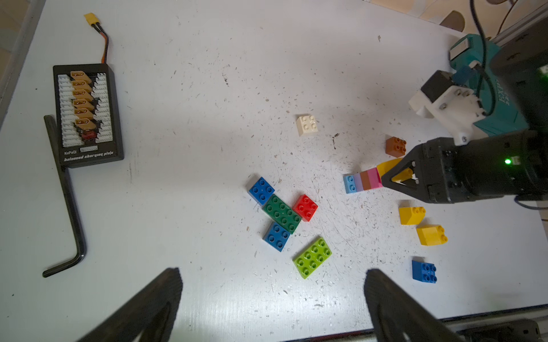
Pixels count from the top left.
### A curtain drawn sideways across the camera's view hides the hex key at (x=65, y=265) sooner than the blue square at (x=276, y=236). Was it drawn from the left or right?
left

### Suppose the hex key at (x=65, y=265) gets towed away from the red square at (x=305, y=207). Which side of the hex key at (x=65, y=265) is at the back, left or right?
right

